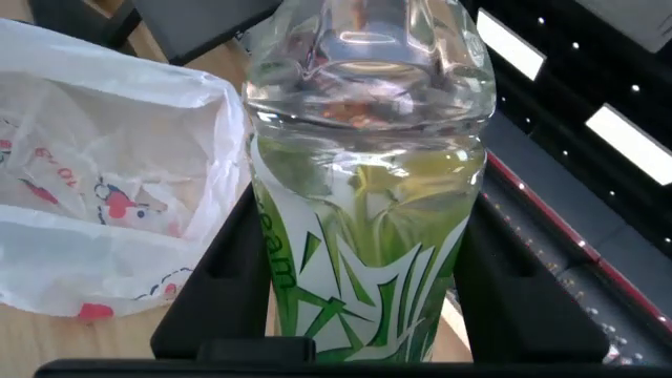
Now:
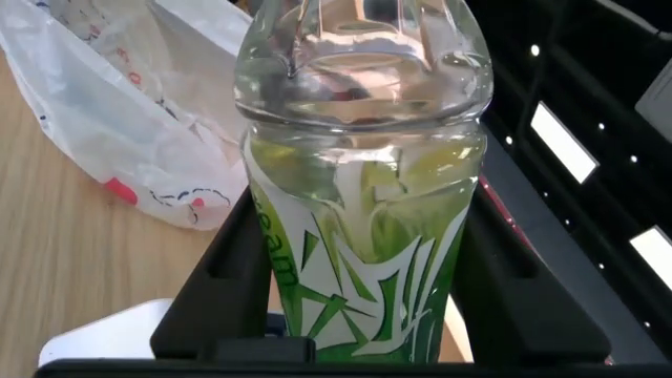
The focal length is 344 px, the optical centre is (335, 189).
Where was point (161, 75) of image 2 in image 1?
[90, 149]
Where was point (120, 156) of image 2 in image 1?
[83, 289]
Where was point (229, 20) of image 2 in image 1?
[139, 73]
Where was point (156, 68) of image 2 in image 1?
[83, 145]
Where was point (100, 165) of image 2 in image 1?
[67, 302]
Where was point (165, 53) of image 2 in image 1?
[86, 121]
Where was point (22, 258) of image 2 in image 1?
out of view
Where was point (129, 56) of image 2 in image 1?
[50, 149]
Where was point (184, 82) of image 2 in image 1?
[116, 143]
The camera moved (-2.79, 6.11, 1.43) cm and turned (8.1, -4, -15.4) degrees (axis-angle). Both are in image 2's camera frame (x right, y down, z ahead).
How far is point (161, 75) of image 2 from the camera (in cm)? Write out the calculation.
Same point in image 1: (90, 149)
Lens distortion: small
Without the rotation = (90, 149) rotated by (-8.1, 4, 15.4) degrees = (140, 141)
Shift in y = 141 - 75 = 66 px
Pixels from centre = 141 - 189 = -48 px
Depth = (focal length * move down - pixels from centre * move ahead) / shift = (344 * 6.11 - (-48) * 1.43) / 66 = (2101.84 - (-68.64)) / 66 = 2170.48 / 66 = 32.9 cm
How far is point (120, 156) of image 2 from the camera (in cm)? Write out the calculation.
Same point in image 1: (83, 289)
Lens distortion: small
Without the rotation = (83, 289) rotated by (-8.1, 4, 15.4) degrees = (86, 269)
Shift in y = 269 - 156 = 113 px
Pixels from centre = 269 - 189 = 80 px
Depth = (focal length * move down - pixels from centre * move ahead) / shift = (344 * 6.11 - 80 * 1.43) / 113 = (2101.84 - 114.4) / 113 = 1987.44 / 113 = 17.6 cm
